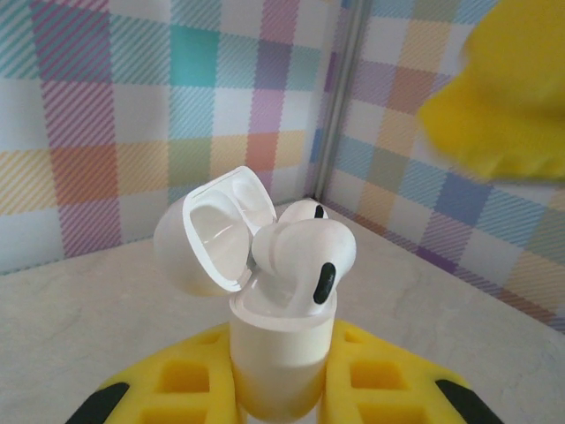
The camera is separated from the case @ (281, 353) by 6 cm.
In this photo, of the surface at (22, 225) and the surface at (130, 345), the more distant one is the surface at (22, 225).
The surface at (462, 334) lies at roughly 51 cm from the camera.
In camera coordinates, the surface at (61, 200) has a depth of 50 cm.
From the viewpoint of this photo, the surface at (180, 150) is 61 cm away.
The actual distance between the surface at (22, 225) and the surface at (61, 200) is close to 6 cm.
